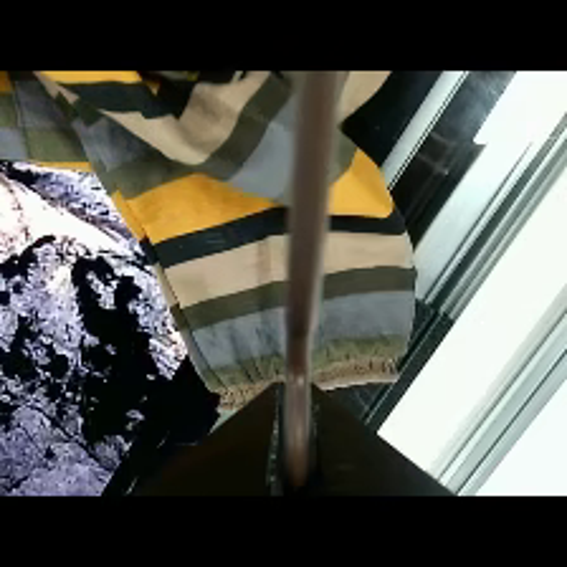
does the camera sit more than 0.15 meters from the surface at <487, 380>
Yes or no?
yes
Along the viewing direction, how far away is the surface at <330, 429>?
about 0.121 meters
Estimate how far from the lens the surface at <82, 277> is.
about 0.321 meters
